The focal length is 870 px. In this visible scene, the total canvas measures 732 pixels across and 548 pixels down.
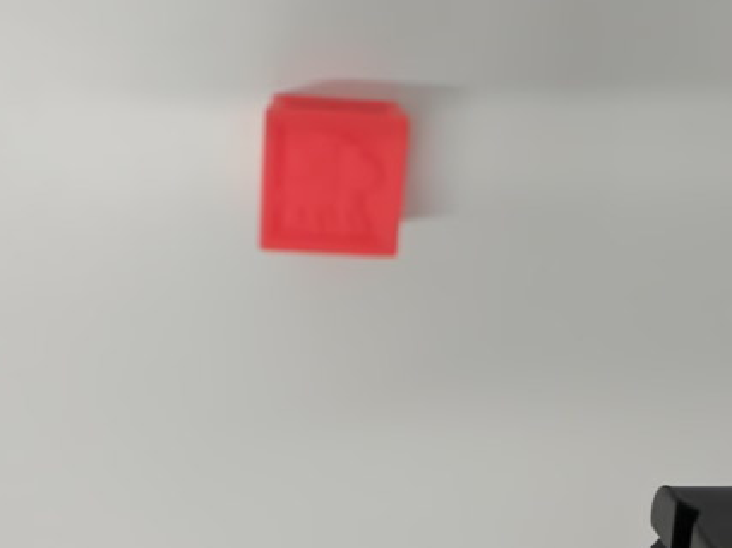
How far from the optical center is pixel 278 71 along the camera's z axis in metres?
0.36

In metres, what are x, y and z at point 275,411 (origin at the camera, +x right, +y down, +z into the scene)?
(-0.043, 0.065, 0.408)

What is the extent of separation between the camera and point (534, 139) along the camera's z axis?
375mm

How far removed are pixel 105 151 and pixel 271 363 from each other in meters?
0.12

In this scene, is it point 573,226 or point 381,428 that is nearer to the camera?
point 573,226

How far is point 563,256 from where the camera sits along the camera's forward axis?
1.280 feet

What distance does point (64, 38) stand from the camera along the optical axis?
0.36 metres

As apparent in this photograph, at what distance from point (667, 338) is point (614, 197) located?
2.81 inches

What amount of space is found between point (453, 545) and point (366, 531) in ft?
0.14

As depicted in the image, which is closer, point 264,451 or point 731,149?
point 731,149

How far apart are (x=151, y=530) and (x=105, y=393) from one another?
0.08m

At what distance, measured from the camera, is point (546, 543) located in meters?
0.43

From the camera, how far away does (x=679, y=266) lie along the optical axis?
1.289 ft

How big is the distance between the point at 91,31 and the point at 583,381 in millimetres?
267

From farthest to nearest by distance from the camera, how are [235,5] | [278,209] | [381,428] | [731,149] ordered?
1. [381,428]
2. [731,149]
3. [235,5]
4. [278,209]

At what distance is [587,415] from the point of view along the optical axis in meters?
0.41

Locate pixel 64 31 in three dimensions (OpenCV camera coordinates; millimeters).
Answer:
(-125, -101, 356)

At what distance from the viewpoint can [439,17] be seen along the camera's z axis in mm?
359

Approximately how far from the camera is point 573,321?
1.310 feet

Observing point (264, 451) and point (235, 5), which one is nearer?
point (235, 5)

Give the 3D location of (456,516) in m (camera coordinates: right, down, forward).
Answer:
(0.044, 0.118, 0.427)

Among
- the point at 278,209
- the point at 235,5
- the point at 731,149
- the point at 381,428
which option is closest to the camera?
the point at 278,209

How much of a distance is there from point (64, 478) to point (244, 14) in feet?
0.77
